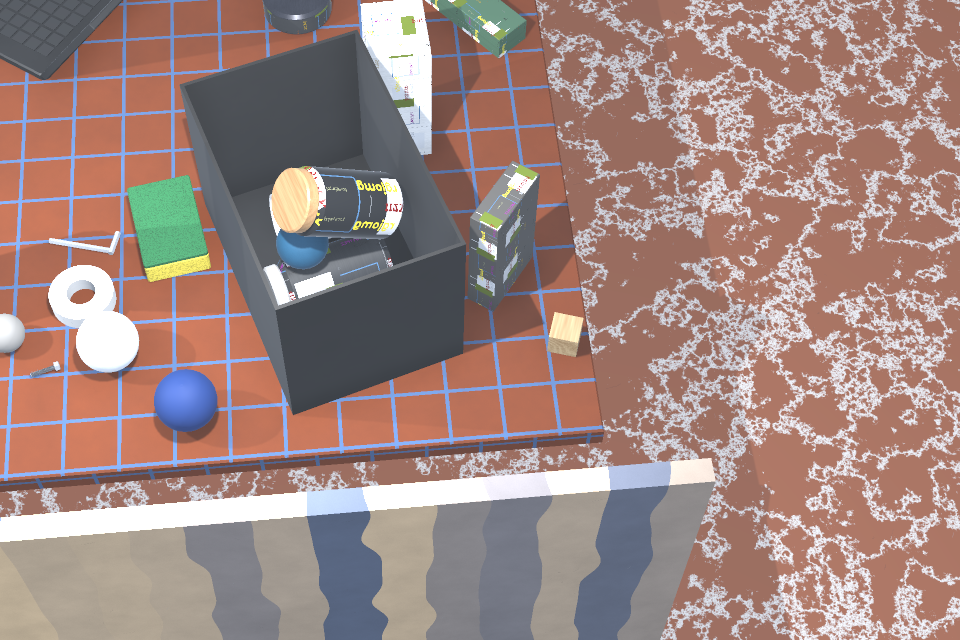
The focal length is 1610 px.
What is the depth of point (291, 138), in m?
1.833
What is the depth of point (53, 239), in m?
1.839
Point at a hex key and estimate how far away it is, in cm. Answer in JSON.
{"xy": [88, 246], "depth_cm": 183.5}
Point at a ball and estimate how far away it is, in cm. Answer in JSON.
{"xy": [107, 341], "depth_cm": 170.7}
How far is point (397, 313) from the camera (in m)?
1.649
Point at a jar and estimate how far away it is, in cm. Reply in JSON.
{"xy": [337, 202], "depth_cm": 166.2}
